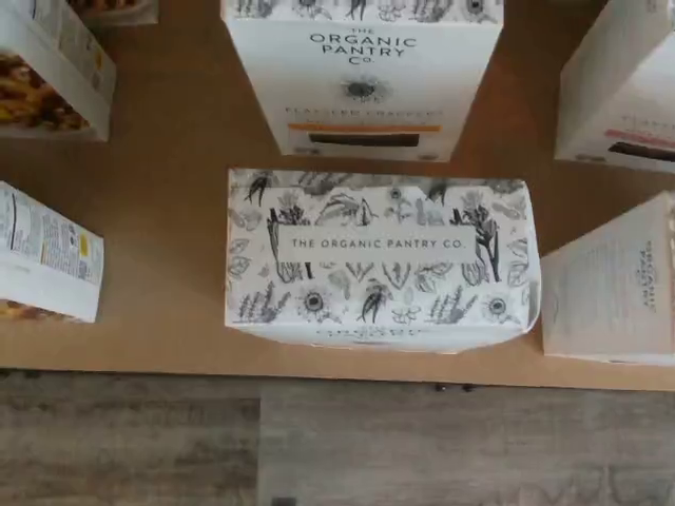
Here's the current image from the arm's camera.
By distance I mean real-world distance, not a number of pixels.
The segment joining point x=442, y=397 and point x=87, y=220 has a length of 29.0 centimeters.
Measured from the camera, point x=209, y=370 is 42.7 centimeters away.
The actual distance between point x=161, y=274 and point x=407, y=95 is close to 20.9 centimeters.
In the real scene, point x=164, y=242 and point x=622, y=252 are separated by 29.2 centimeters, point to point.
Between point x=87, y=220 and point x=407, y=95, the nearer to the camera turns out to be point x=407, y=95.
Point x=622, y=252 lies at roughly 29.5 centimeters from the camera.
